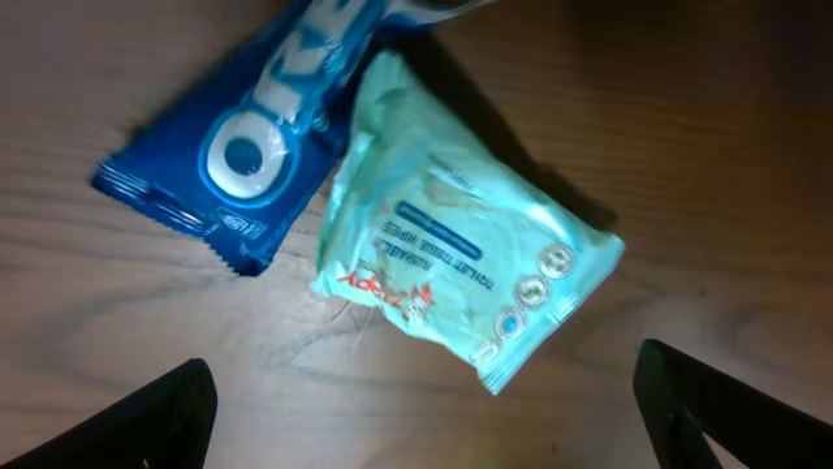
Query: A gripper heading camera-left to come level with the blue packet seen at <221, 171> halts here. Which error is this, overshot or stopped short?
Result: Stopped short
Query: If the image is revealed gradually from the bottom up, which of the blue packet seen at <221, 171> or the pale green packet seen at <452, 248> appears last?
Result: The blue packet
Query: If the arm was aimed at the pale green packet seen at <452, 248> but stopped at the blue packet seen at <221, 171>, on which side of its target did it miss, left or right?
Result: Left
